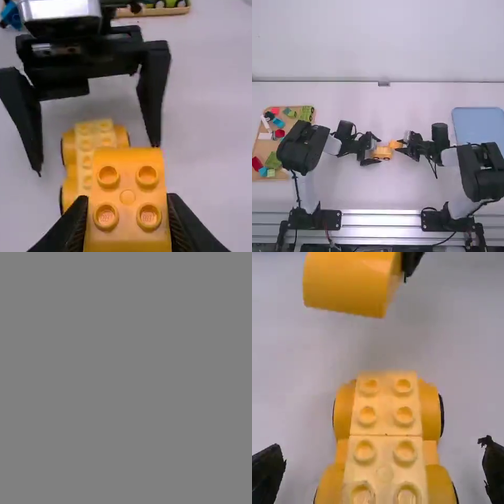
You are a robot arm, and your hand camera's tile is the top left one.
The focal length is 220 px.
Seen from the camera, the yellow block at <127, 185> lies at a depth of 9.3 cm.
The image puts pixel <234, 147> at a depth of 22.8 cm.
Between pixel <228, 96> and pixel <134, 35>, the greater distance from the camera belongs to pixel <228, 96>.
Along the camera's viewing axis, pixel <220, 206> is 18.4 cm out.
